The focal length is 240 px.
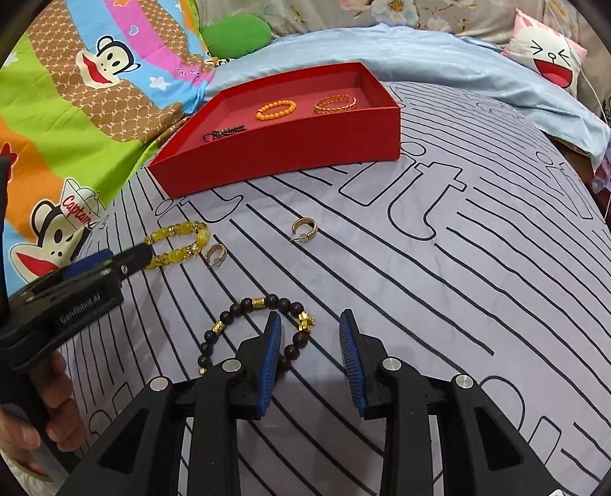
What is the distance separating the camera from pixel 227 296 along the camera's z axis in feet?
0.497

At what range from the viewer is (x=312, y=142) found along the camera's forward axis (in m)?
0.183

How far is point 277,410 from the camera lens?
10.3 centimetres

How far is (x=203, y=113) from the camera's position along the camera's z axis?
11.66 inches

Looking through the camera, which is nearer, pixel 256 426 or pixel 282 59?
pixel 256 426

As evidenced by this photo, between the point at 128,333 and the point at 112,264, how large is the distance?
0.228 ft

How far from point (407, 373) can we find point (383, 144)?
6.73 inches

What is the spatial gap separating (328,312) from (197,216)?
151mm

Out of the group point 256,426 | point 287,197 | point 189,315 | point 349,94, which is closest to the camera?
point 256,426

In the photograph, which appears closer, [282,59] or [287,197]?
[287,197]

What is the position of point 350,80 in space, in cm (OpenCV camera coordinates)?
(7.0, -27.1, 32.2)

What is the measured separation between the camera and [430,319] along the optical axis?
11.3 centimetres

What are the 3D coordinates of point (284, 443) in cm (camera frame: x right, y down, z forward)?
(-1.1, 9.6, 9.1)

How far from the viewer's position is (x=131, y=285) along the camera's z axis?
0.181m

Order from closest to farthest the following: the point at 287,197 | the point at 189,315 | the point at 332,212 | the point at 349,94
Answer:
1. the point at 189,315
2. the point at 332,212
3. the point at 287,197
4. the point at 349,94

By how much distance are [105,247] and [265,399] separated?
0.290 metres

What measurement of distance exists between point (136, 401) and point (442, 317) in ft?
0.459

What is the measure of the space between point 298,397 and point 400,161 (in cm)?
19.2

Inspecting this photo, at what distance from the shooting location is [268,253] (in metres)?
0.164

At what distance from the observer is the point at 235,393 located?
0.066m

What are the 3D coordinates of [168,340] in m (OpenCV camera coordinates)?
(-0.094, 0.062, 0.140)

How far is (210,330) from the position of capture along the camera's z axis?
0.135m

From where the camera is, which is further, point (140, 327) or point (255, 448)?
point (140, 327)
